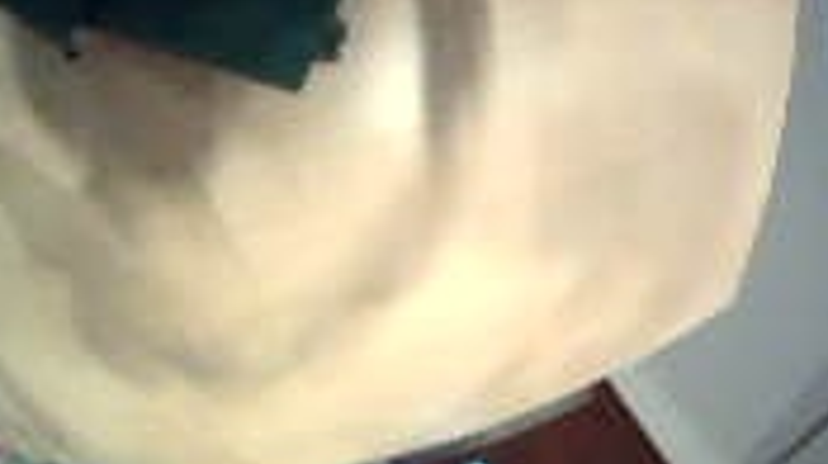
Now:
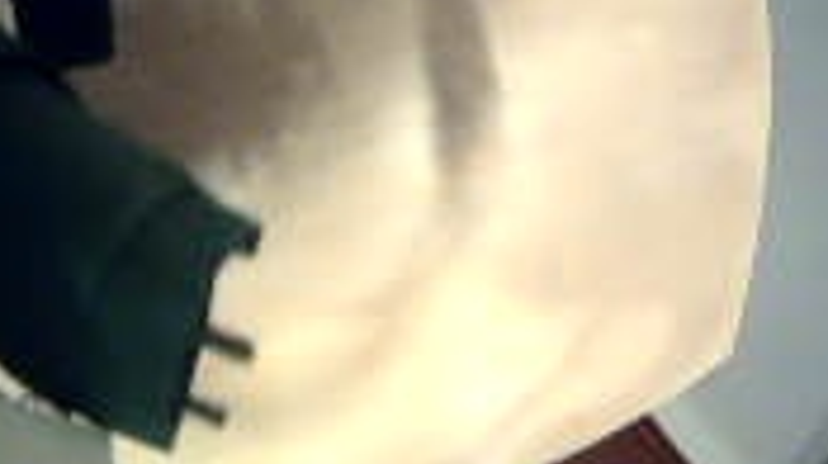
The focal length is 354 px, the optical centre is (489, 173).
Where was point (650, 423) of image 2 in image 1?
[609, 390]
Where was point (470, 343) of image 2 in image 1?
[484, 242]
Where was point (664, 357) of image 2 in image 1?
[671, 296]
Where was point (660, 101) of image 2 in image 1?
out of view
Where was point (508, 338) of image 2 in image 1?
[526, 242]
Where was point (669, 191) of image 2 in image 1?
[703, 98]
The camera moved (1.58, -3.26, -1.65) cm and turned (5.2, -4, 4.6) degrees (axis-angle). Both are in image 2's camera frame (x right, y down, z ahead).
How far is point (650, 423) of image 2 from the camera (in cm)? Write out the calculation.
Match in image 1: (609, 390)
Lens distortion: too large to triangulate
Estimated depth ≈ 109.3 cm
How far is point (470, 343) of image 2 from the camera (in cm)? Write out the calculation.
Match in image 1: (484, 242)
Lens distortion: too large to triangulate
Estimated depth ≈ 12.9 cm
